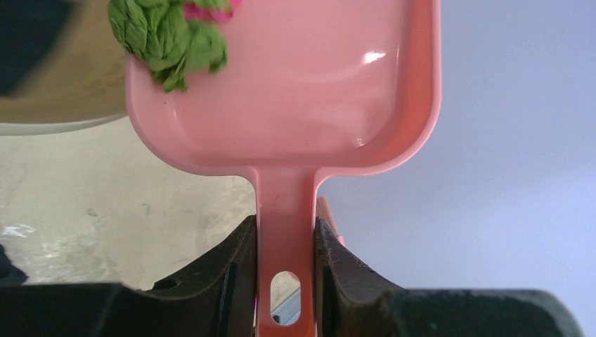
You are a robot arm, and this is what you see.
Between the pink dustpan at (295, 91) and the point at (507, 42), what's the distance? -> Around 61.9 cm.
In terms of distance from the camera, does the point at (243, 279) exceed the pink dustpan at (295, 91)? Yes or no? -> No.
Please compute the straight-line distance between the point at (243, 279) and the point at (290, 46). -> The distance is about 12.4 cm.
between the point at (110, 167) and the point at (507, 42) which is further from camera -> Farther: the point at (507, 42)
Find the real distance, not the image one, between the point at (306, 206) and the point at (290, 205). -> I get 0.7 cm.
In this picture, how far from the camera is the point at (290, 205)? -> Depth: 13.0 cm.
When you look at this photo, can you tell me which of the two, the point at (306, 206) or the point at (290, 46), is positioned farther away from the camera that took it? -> I'd go with the point at (290, 46).
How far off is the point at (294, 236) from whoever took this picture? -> Depth: 12.9 cm.
